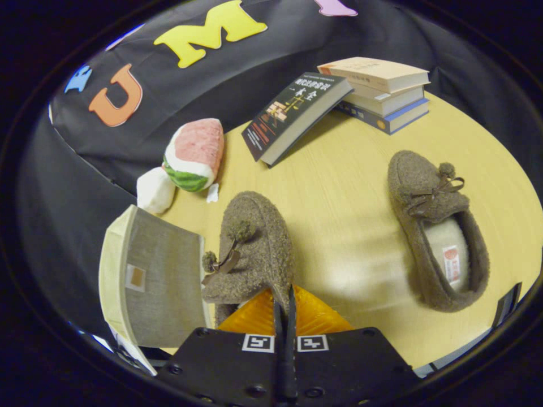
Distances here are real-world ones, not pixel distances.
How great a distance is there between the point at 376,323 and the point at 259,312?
156 millimetres

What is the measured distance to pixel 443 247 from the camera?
0.141m

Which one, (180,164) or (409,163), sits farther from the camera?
(180,164)

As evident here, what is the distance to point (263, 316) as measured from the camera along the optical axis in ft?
0.291

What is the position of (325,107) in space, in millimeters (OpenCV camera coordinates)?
(97, -211, 291)

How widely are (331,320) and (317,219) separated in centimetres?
19.5

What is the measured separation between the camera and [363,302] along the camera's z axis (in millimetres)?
163

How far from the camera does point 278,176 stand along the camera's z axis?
1.178 feet

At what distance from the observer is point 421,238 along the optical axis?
13.6cm

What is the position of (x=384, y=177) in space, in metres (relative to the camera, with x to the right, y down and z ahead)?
(0.176, -0.049, 0.244)

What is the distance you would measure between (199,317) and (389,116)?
0.552 metres

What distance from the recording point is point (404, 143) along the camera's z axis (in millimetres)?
256

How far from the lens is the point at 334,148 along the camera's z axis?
1.091ft

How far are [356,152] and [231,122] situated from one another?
54.2cm

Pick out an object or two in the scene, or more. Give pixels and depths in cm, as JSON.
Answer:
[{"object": "wooden table", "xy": [343, 186], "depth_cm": 27.2}, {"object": "brown fleece slipper", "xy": [252, 249], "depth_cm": 14.4}, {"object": "storage box", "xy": [151, 276], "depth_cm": 20.8}]

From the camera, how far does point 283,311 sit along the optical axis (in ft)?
0.324

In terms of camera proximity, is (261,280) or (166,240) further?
(166,240)

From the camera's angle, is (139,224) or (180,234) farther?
(180,234)
